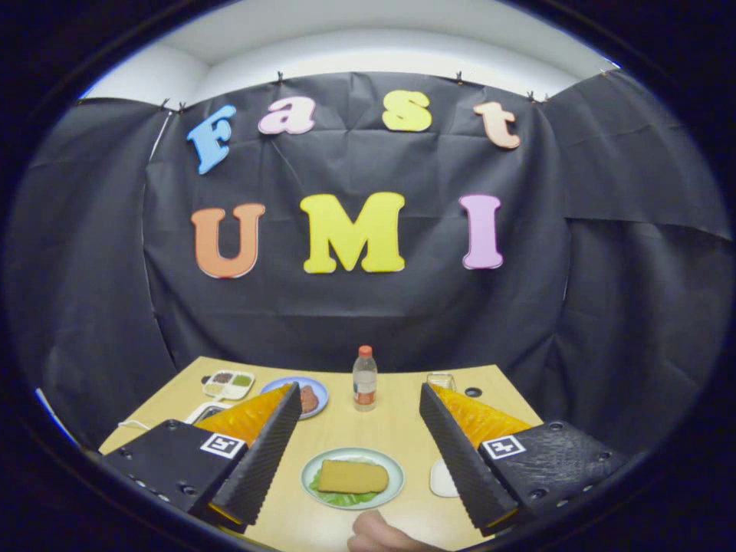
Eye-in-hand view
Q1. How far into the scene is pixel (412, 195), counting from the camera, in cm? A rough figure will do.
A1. 80 cm

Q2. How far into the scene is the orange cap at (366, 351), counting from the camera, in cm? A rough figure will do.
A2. 54 cm

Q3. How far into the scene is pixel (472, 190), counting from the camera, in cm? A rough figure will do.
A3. 79 cm

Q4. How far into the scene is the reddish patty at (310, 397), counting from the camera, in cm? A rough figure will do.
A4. 60 cm

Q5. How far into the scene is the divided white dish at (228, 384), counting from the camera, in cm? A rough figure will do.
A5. 60 cm

